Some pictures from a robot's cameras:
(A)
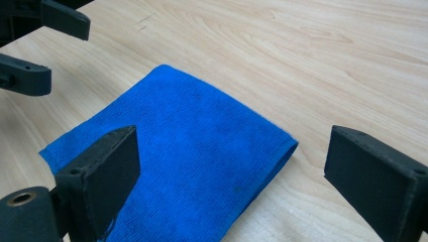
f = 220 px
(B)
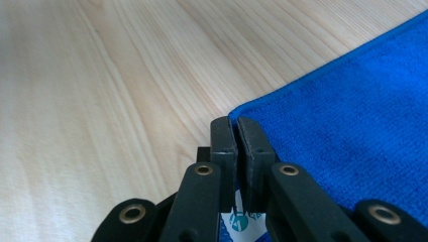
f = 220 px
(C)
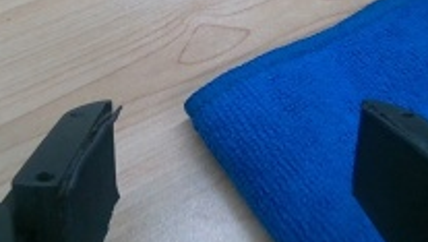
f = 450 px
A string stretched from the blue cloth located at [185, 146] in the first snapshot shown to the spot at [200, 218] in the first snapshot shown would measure fifty-four millimetres.
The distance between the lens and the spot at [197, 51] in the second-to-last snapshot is one hundred fifty-two millimetres.
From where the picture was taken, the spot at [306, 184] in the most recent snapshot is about one hundred twenty-two millimetres away.
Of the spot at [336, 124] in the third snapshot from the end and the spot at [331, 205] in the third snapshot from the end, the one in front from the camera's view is the spot at [331, 205] in the third snapshot from the end.
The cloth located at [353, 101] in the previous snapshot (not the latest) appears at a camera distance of one hundred twenty-seven millimetres.
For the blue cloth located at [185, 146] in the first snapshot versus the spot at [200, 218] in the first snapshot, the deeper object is the blue cloth located at [185, 146] in the first snapshot.
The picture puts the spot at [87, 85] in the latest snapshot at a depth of one hundred fifty-two millimetres.
